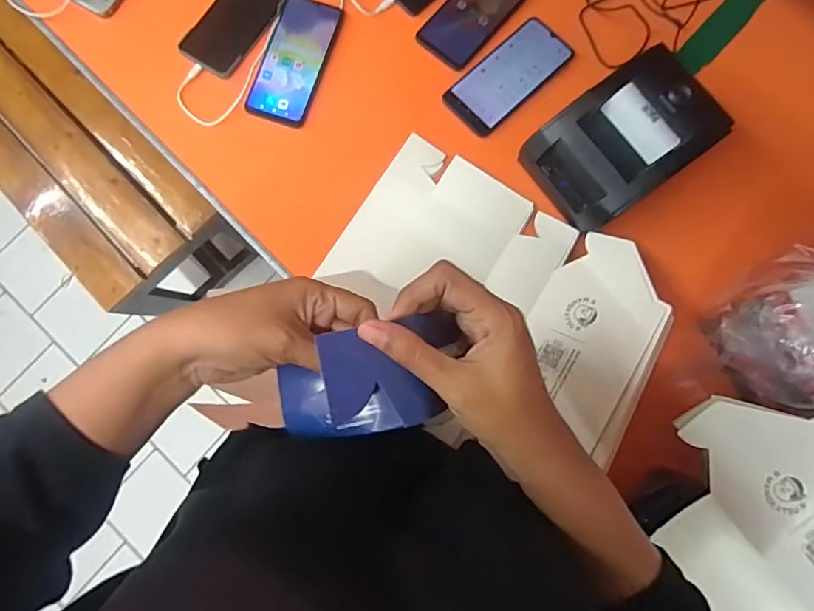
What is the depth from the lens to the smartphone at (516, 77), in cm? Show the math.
Edges: (460, 119), (555, 34)
Physical span parallel to the image plane ≈ 15.7 cm
Span in the image = √((555 − 460)² + (119 − 34)²) = 127 px
Focal length ≈ 490 px
Depth = focal length × physical span / span in the image = 490 × 15.7 / 127 = 60.6 cm
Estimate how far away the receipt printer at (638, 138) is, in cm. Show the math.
Edges: (547, 196), (699, 81)
Physical span parallel to the image plane ≈ 20.8 cm
Span in the image = √((699 − 547)² + (196 − 81)²) = 191 px
Depth = focal length × physical span / span in the image = 490 × 20.8 / 191 = 53.4 cm
